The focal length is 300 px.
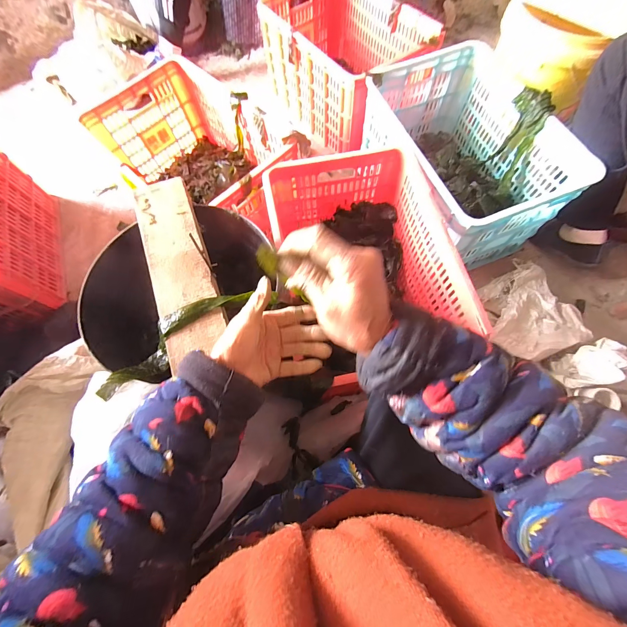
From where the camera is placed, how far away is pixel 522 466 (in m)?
0.233

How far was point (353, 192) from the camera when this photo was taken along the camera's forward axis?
0.796 meters

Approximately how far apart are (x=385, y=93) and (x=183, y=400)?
97.2 centimetres

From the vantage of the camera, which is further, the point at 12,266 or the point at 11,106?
the point at 11,106

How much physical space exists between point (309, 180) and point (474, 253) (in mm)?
484

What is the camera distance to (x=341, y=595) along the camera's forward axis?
0.164m

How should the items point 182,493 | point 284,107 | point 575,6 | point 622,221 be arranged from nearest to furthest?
point 182,493 → point 575,6 → point 622,221 → point 284,107

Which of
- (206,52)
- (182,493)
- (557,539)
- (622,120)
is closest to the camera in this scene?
(557,539)

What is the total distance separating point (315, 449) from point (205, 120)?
1.083 meters

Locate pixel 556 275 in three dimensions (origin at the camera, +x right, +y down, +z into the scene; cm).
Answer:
(76.0, -12.0, 92.7)

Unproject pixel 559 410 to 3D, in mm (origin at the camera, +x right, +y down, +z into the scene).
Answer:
(197, 78, 237)

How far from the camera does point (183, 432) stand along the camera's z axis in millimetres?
249

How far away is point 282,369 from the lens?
344mm

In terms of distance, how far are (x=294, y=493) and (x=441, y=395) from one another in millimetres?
221

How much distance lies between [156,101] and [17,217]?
520 mm

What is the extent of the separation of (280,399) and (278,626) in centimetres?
56.7

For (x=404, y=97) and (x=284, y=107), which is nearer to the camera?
(x=404, y=97)

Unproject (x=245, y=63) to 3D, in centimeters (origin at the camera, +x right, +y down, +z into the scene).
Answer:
(-29.9, -110.4, 130.5)

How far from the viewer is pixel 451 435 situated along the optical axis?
25.1 cm

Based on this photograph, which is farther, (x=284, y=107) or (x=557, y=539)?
(x=284, y=107)

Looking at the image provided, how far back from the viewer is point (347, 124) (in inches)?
36.66

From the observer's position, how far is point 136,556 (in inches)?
8.57

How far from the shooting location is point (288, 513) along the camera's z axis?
329mm
